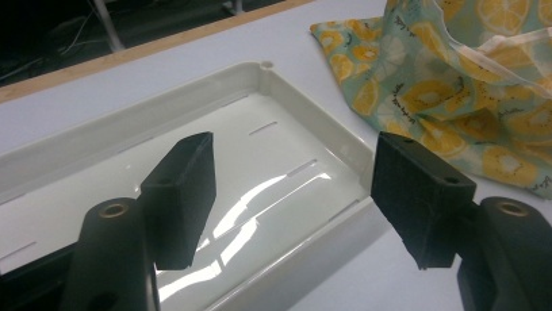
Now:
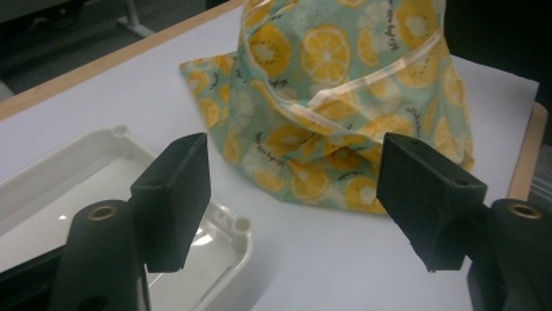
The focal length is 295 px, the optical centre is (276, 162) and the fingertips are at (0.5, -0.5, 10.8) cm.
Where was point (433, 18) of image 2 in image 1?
out of view
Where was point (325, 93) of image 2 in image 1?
[501, 39]
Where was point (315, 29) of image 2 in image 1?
out of view
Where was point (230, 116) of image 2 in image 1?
[378, 62]
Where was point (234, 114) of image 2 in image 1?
[383, 59]
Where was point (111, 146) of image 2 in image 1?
[253, 80]
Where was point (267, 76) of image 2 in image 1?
[442, 14]
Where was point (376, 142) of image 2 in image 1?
[542, 102]
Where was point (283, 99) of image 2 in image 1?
[453, 39]
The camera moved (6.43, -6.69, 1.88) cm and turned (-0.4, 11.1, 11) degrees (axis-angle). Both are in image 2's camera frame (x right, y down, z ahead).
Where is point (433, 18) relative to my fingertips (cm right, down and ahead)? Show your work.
In image 1: out of view, so can't triangulate
Depth by eye ≈ 25.0 cm
Right of the camera ≈ 13.5 cm
Down from the camera ≈ -12.3 cm
From the fingertips = (right, down, depth) − fingertips = (13.5, -12.3, 25.0) − (0.5, -0.5, 10.8) = (13.0, -11.8, 14.2) cm
Between the fingers? no
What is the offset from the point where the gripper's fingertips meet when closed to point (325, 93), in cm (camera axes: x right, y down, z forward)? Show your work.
In image 1: (501, 39)
Lens distortion: small
Corrected for the turn = (501, 39) rotated by (0.4, -11.1, -11) degrees = (399, 19)
Parallax in x = 399 − 325 = 74 px
Pixels from centre = 399 − 276 = 123 px
Depth = (focal length × move right − pixels from centre × move ahead) / parallax = (295 × 6.43 − 123 × 1.88) / 74 = (1896.85 − 231.24) / 74 = 1665.61 / 74 = 22.5 cm
Right of the camera = (x − centre x) × depth / focal length = (325 − 276) × 22.5 / 295 = 3.7 cm
Down from the camera = (y − centre y) × depth / focal length = (93 − 162) × 22.5 / 295 = -5.3 cm
From the fingertips = (right, down, depth) − fingertips = (3.7, -5.3, 22.5) − (0.5, -0.5, 10.8) = (3.2, -4.8, 11.7) cm
Between the fingers? no
